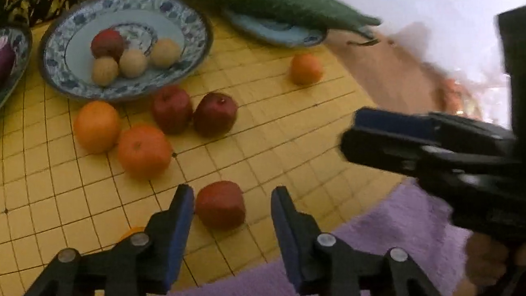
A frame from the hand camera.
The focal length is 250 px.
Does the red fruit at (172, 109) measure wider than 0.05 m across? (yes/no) no
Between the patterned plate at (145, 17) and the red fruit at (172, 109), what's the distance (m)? about 0.146 m
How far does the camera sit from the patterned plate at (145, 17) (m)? about 0.244 m
